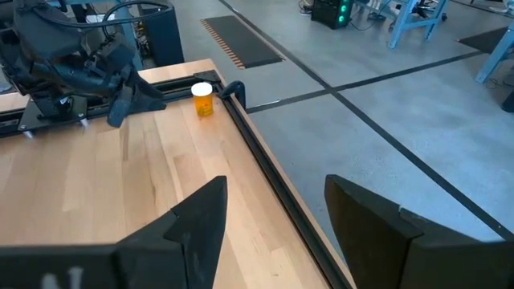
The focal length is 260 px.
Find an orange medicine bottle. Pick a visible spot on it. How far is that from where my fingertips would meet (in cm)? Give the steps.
Where the fingertips would meet: at (281, 188), depth ≈ 10.9 cm
Orange medicine bottle: at (202, 88), depth ≈ 56.7 cm
Ahead = object depth - fingertip depth = 56.7 - 10.9 = 45.8 cm
Right of the fingertips ≈ -12.7 cm
Down from the fingertips ≈ -13.9 cm
Distance = sqrt(ahead^2 + right^2 + down^2) = sqrt(45.8^2 + (-12.7)^2 + (-13.9)^2) = 49.5 cm
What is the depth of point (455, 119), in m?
1.760
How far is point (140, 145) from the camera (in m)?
0.532
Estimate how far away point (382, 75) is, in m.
2.189
